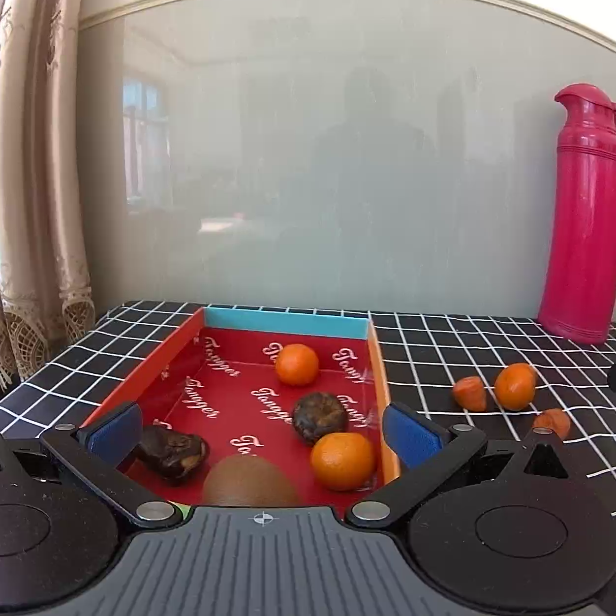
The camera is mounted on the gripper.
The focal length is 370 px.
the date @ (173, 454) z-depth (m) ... 0.198
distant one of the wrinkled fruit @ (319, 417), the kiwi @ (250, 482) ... wrinkled fruit
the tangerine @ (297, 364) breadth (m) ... 0.039
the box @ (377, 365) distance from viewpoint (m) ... 0.251
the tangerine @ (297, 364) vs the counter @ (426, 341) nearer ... tangerine
